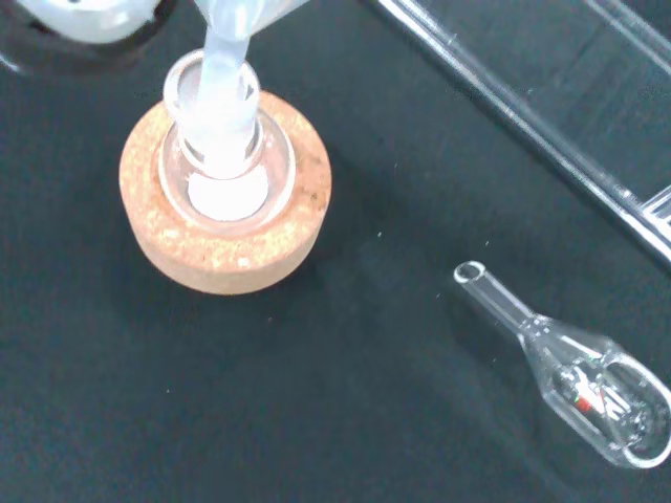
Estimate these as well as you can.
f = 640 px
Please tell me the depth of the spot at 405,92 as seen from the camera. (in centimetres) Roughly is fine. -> 31 cm
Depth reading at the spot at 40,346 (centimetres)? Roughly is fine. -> 24 cm
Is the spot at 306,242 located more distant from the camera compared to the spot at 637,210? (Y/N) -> N
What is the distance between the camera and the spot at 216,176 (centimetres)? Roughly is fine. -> 23 cm
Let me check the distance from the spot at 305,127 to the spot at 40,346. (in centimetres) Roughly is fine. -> 13 cm
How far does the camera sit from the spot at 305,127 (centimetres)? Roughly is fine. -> 25 cm
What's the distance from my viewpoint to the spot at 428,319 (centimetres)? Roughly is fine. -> 27 cm
